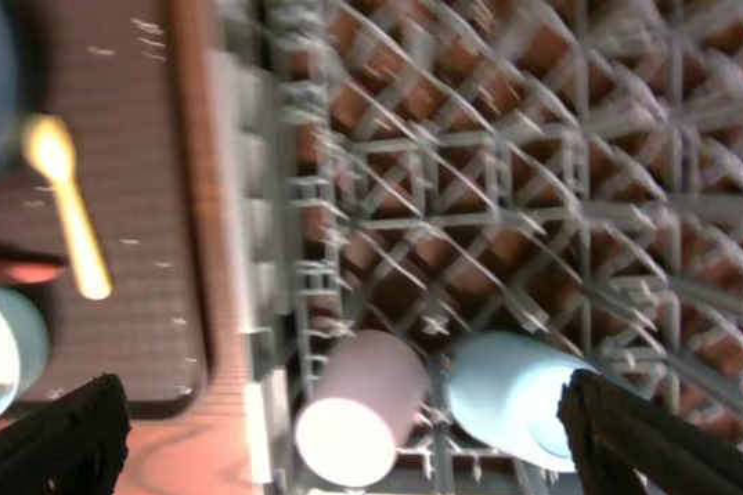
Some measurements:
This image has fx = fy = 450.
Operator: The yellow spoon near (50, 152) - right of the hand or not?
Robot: No.
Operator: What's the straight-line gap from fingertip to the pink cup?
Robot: 16.7 cm.
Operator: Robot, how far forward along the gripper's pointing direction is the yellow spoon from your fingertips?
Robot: 29.4 cm.
